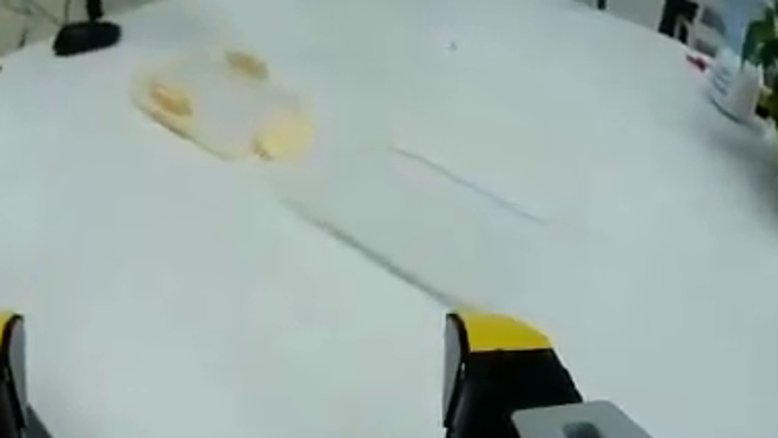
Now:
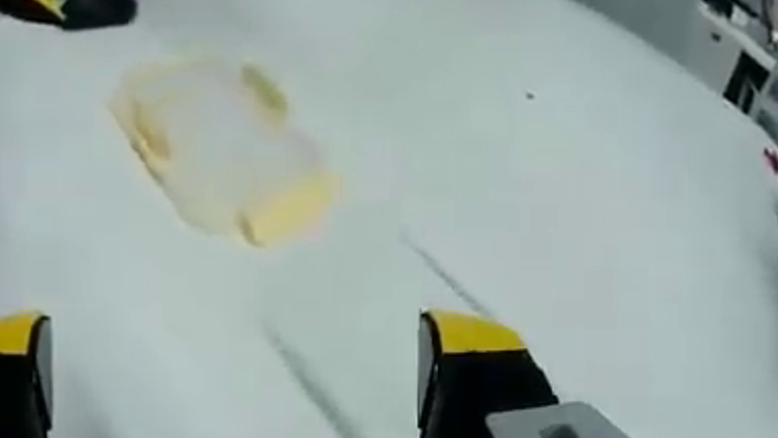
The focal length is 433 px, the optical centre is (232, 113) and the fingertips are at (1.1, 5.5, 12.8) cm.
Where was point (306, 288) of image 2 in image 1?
[318, 179]
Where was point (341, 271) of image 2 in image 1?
[341, 167]
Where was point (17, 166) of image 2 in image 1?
[62, 147]
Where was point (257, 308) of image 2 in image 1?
[285, 195]
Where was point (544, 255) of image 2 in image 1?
[502, 143]
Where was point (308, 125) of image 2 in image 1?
[287, 85]
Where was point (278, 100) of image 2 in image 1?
[260, 71]
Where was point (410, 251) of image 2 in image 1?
[393, 152]
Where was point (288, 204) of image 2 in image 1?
[286, 133]
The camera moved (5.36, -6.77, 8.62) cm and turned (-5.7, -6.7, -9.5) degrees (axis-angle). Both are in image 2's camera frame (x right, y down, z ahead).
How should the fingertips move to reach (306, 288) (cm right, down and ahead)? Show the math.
Match in image 1: (318, 179)
Lens distortion: too large to triangulate
Estimated depth ≈ 22.4 cm
Right of the camera ≈ 4.1 cm
Down from the camera ≈ 9.7 cm
Offset = (right, down, depth) - fingertips = (4.1, 9.7, 22.4) - (1.1, 5.5, 12.8) = (3.0, 4.2, 9.6) cm
Is that point where the fingertips would close? no
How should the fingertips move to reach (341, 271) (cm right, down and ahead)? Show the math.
Match in image 1: (341, 167)
Lens distortion: too large to triangulate
Estimated depth ≈ 23.2 cm
Right of the camera ≈ 6.3 cm
Down from the camera ≈ 9.1 cm
Offset = (right, down, depth) - fingertips = (6.3, 9.1, 23.2) - (1.1, 5.5, 12.8) = (5.2, 3.6, 10.4) cm
Is that point where the fingertips would close? no
